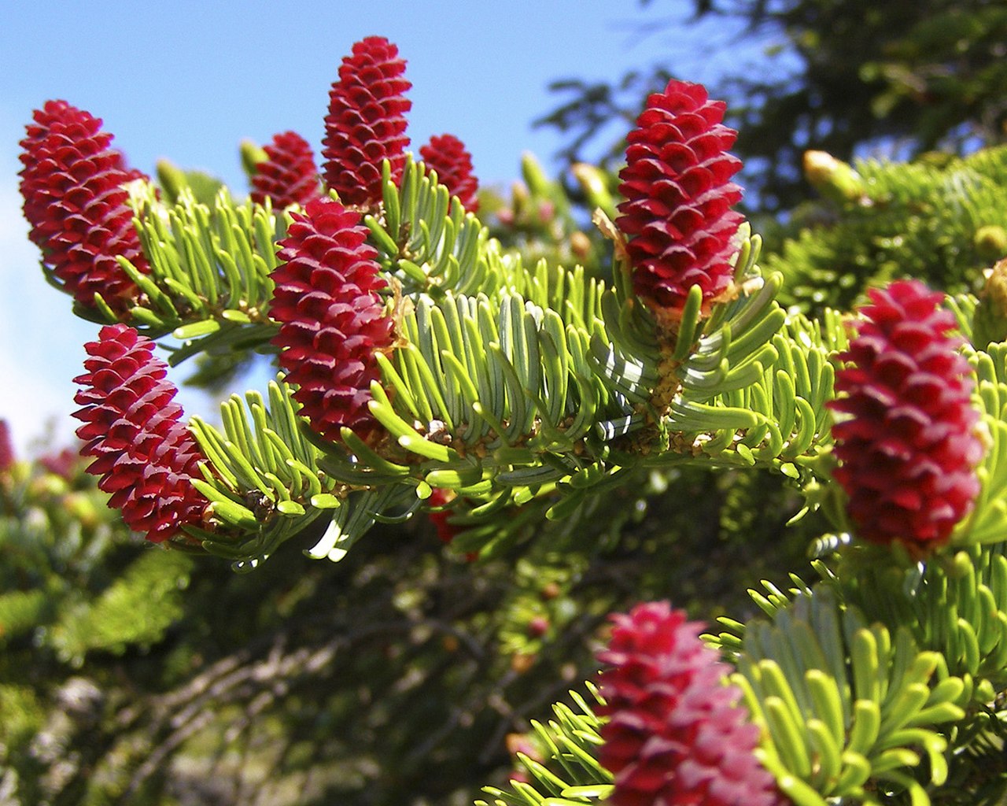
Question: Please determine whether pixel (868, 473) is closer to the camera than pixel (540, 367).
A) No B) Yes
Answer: B

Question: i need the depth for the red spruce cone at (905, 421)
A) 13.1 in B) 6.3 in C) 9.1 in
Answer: C

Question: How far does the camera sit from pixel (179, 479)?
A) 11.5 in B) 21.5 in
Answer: A

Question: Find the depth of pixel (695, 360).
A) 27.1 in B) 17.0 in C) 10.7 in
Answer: C

